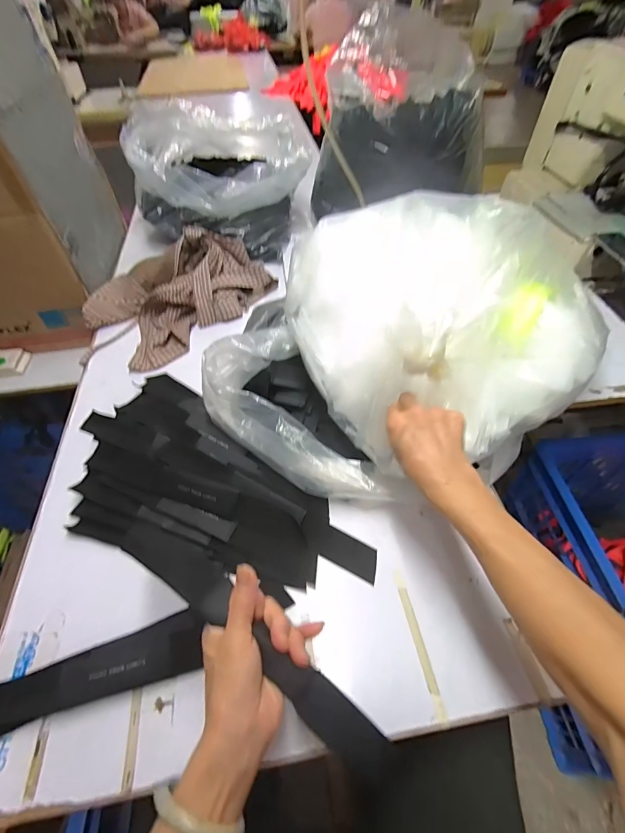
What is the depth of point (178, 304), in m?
0.70
